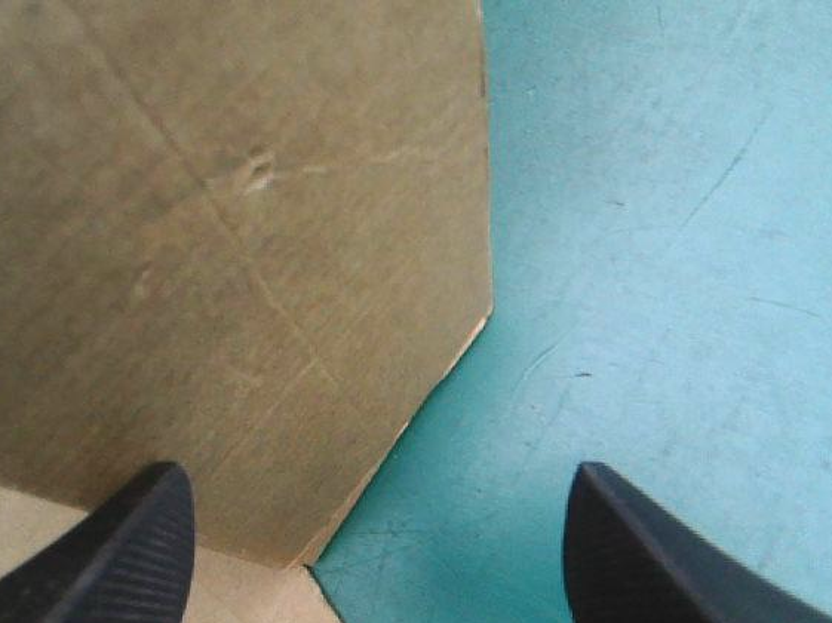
sideways alignment to the smooth teal-green cover seen at (659, 341) (cm; positive means left): -9
the smooth teal-green cover seen at (659, 341) forward separation from the jaw tips along the gripper's axis (cm): 10
